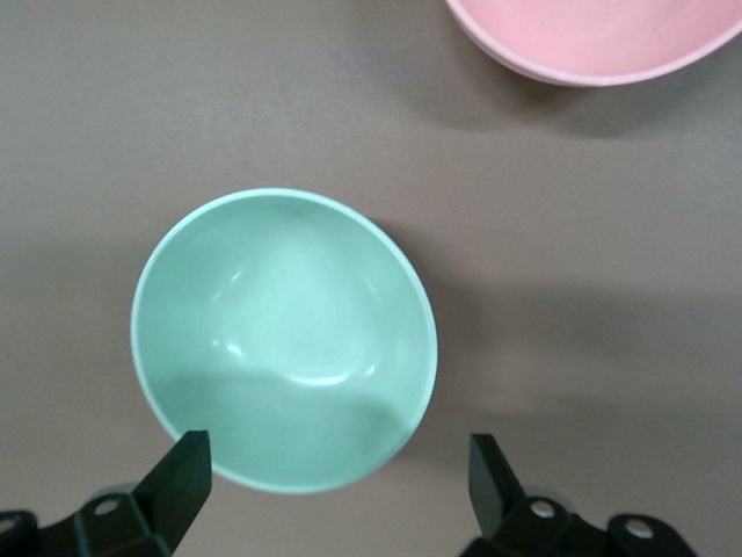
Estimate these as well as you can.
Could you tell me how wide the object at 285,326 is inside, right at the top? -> 5.0 in
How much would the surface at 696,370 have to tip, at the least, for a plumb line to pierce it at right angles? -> 0 deg
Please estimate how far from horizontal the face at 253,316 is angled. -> 25 deg
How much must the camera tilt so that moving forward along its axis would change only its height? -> 11 deg
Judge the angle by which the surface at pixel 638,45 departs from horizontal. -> 49 deg
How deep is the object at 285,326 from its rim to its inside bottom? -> 1.9 in
